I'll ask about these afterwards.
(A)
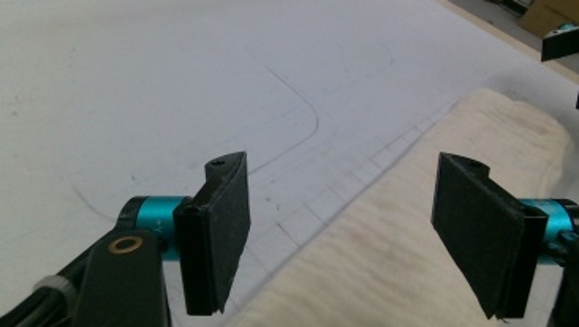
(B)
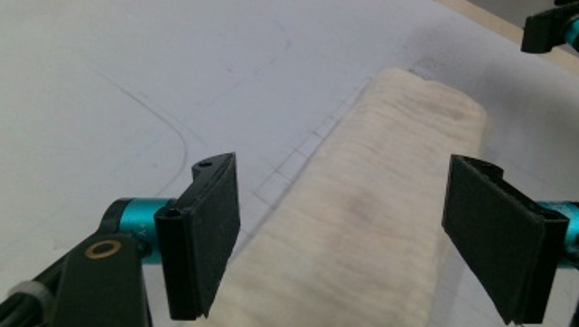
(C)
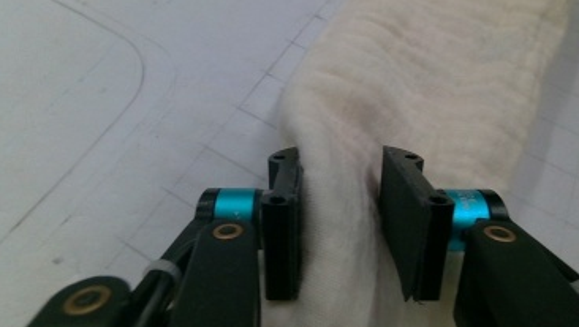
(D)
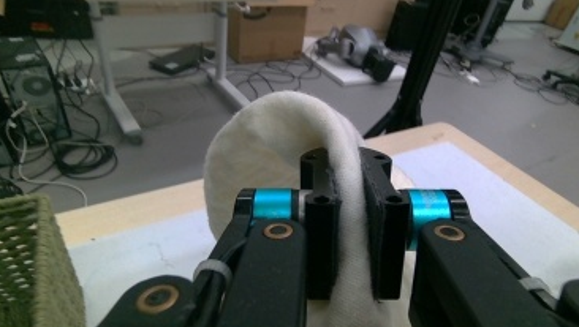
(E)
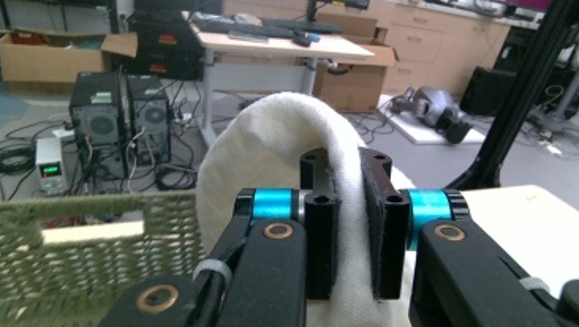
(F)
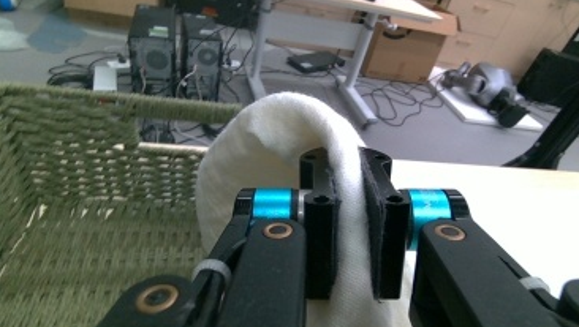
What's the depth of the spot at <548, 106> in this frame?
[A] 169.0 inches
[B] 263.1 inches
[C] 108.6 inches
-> C
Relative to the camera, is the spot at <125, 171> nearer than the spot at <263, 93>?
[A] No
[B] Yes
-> B
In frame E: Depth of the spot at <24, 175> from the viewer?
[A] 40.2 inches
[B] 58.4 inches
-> B
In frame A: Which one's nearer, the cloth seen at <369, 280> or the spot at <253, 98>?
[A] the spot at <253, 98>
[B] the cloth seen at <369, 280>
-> B
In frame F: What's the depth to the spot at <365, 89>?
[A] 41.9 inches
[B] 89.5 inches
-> B
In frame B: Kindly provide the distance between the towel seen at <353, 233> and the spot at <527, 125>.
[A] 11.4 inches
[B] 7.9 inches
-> B
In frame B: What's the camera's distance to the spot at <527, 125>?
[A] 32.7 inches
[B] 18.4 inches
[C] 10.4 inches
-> C
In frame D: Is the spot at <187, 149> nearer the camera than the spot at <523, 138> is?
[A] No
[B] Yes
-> B
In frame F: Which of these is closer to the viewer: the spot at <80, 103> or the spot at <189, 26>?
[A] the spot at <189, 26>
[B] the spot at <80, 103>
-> B
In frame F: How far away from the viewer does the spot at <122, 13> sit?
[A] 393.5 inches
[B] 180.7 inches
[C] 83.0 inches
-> C
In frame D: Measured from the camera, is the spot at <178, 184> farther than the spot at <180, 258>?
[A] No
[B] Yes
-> B
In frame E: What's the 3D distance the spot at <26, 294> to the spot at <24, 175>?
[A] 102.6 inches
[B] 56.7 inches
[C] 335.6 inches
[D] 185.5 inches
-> B
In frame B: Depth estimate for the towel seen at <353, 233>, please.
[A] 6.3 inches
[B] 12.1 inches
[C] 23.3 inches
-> A
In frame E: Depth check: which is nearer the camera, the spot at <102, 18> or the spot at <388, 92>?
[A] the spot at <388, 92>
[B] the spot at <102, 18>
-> B
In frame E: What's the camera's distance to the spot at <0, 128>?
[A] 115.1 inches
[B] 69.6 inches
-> B
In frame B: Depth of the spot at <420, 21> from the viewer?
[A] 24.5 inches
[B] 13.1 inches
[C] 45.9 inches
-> B
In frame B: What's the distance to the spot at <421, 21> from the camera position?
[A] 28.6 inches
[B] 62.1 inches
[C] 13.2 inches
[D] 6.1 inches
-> C
